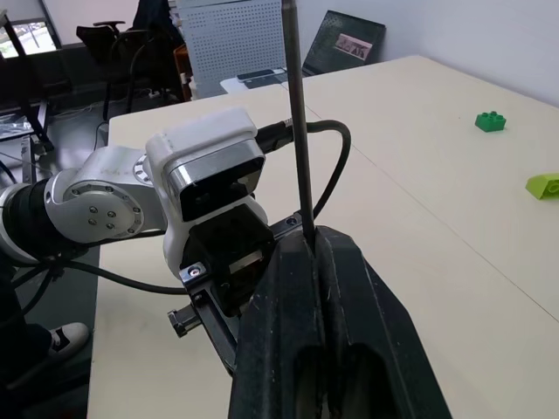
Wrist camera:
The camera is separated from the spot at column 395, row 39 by ninety centimetres.
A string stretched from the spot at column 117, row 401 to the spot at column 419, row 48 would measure ninety-two centimetres.
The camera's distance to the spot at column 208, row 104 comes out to seventy-three centimetres.
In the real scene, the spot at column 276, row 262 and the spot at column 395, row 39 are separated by ninety-nine centimetres, point to point.
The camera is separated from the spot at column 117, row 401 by twenty-seven centimetres.
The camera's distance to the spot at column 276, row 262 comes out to eight centimetres.
